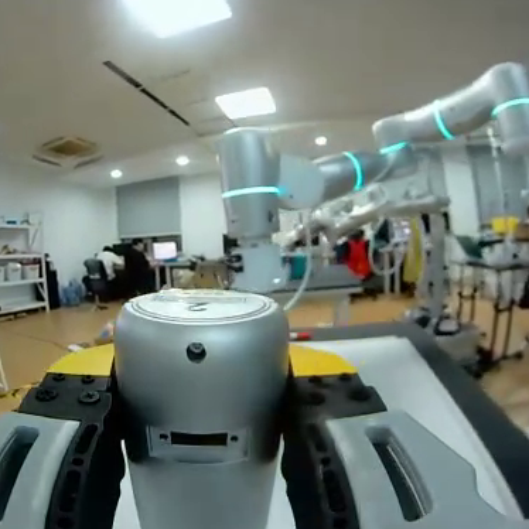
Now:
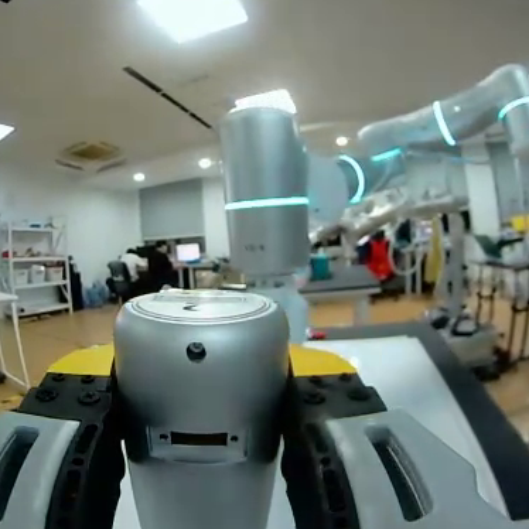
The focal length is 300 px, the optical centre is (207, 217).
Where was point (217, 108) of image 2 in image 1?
[196, 105]
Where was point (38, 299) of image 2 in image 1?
[15, 297]
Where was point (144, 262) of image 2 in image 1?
[121, 260]
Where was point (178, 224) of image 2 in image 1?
[155, 222]
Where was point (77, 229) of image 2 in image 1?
[53, 226]
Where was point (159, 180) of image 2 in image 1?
[136, 177]
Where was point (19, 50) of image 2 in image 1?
[0, 41]
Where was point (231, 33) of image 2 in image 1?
[214, 29]
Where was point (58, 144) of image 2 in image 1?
[36, 140]
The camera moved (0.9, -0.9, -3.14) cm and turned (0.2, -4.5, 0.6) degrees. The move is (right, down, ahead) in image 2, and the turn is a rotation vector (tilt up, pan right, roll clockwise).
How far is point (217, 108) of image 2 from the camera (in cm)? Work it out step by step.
Match in image 1: (196, 105)
Lens distortion: too large to triangulate
Depth ~ 334.6 cm
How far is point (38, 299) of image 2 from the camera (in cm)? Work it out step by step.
Match in image 1: (15, 297)
Lens distortion: too large to triangulate
Depth ~ 423.1 cm
